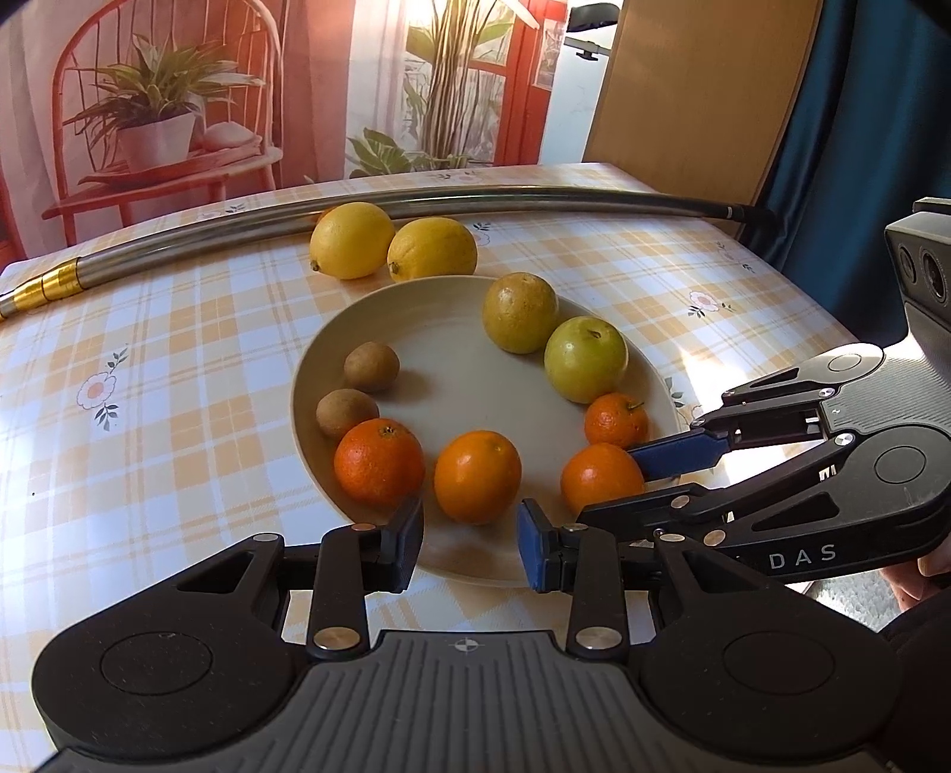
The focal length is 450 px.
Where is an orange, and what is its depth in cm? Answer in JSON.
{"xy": [477, 476], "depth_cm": 16.5}
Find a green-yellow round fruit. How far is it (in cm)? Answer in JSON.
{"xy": [586, 360], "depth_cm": 22.4}
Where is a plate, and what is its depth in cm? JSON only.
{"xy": [476, 381], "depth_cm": 24.9}
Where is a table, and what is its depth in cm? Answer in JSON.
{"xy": [179, 369], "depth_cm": 23.0}
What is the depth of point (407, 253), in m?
0.27
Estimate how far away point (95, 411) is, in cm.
19.8
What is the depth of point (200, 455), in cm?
19.5
